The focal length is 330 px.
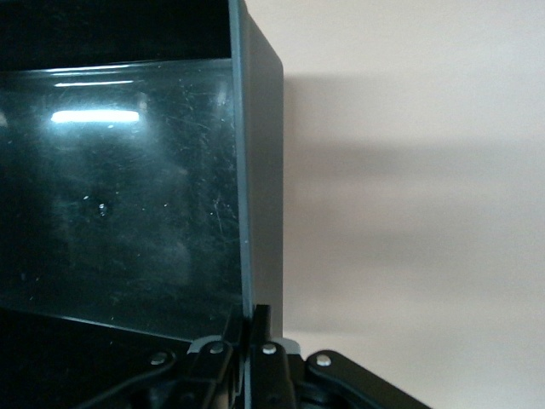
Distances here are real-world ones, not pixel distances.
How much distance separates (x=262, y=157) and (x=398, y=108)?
0.193m

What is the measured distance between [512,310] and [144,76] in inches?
15.79

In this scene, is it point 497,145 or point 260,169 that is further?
point 497,145

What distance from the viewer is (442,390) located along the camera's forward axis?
14.37 inches

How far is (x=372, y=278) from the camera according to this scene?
0.331 meters

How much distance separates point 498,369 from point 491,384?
0.021m

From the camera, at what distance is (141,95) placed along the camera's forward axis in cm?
23.0

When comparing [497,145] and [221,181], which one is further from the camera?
[497,145]

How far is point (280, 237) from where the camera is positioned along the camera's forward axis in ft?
0.621

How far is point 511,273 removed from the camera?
32.2 centimetres

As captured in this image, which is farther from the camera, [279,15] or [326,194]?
[326,194]

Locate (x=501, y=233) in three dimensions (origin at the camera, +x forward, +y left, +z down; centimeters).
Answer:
(31.1, -21.6, 2.6)

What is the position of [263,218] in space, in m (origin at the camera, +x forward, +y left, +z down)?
(0.148, 0.005, 0.006)

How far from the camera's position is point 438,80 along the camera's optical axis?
276mm

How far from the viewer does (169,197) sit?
0.803 ft

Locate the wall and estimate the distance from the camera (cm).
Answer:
(260, 213), 14.2 cm

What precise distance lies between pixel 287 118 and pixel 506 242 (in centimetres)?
24.0

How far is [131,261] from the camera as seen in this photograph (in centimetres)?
26.5
